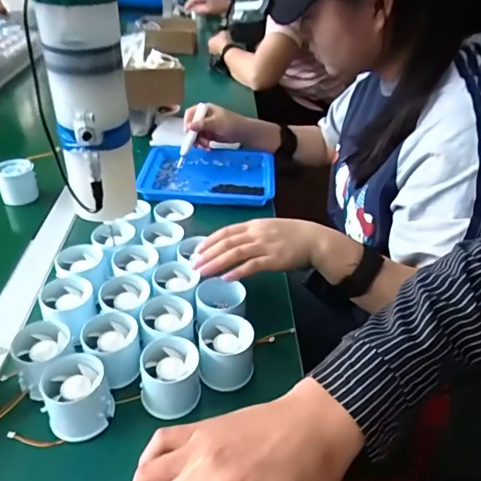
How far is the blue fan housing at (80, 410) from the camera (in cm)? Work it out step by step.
Endpoints: (76, 353), (76, 442)
Real size ≈ 7.8 cm
Size in pixels = 442 - 353 = 89 px
Focal length ≈ 450 px
Distance from the camera = focal length * real size / size in pixels = 450 * 7.8 / 89 = 39.4 cm
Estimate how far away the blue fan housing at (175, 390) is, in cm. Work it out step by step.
Endpoints: (170, 335), (170, 420)
Real size ≈ 7.6 cm
Size in pixels = 420 - 335 = 85 px
Distance from the camera = focal length * real size / size in pixels = 450 * 7.6 / 85 = 40.2 cm
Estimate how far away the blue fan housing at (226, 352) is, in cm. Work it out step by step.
Endpoints: (225, 313), (225, 391)
Real size ≈ 7.5 cm
Size in pixels = 391 - 313 = 78 px
Distance from the camera = focal length * real size / size in pixels = 450 * 7.5 / 78 = 43.3 cm
